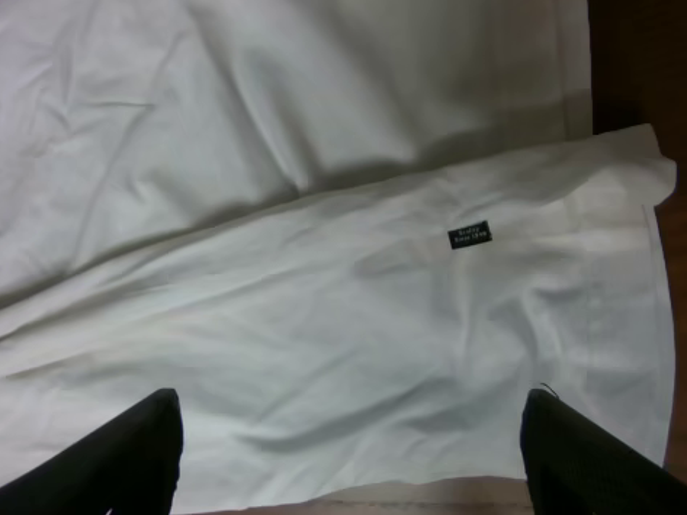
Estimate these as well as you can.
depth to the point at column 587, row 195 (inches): 7
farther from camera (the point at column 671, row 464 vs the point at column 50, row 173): point at column 50, row 173
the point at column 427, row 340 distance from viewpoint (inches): 9
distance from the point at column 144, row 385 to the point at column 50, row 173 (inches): 5
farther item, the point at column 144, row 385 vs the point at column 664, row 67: point at column 144, row 385
